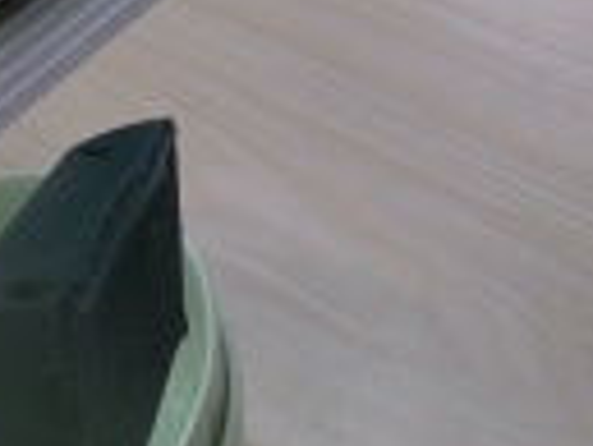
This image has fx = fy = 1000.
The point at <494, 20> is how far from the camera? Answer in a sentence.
From the lens, the point at <494, 20> is about 38.8 cm away.

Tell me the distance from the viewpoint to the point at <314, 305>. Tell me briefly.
The depth of the point at <314, 305> is 32.2 cm.

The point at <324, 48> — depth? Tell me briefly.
The depth of the point at <324, 48> is 39.8 cm.

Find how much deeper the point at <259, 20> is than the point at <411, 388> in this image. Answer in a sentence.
The distance from the camera to the point at <259, 20> exceeds that to the point at <411, 388> by 11.8 cm.

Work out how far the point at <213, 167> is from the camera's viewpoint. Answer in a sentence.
The point at <213, 167> appears at a camera distance of 36.8 cm.

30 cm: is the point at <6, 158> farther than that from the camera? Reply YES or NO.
YES.

